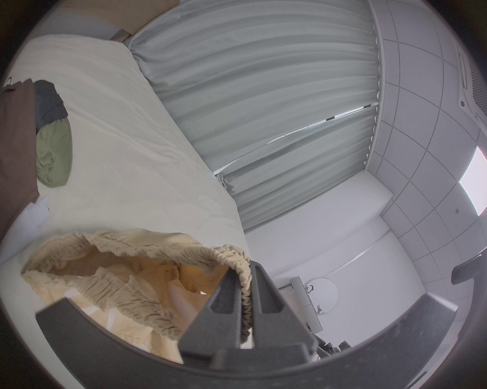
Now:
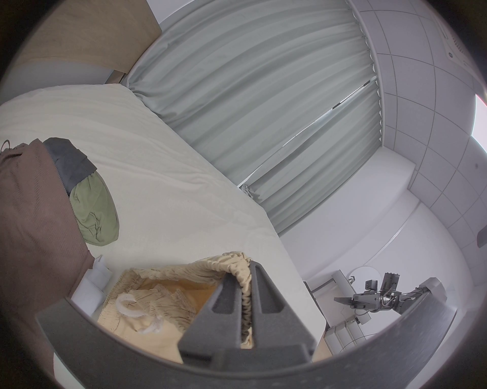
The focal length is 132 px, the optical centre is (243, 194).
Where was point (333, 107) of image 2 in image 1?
[327, 119]
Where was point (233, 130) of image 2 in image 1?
[220, 115]
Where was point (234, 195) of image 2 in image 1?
[206, 180]
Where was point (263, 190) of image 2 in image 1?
[238, 183]
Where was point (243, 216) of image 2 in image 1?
[209, 202]
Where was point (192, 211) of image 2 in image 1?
[151, 181]
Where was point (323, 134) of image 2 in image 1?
[309, 142]
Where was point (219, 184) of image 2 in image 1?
[191, 165]
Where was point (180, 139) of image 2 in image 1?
[164, 111]
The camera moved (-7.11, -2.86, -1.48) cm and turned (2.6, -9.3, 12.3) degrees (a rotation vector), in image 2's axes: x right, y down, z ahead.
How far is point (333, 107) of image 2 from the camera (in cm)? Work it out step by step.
Same point in image 1: (327, 119)
Lens distortion: too large to triangulate
Estimated depth ≈ 113.9 cm
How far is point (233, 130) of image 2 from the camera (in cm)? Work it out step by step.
Same point in image 1: (220, 115)
Lens distortion: too large to triangulate
Estimated depth ≈ 106.4 cm
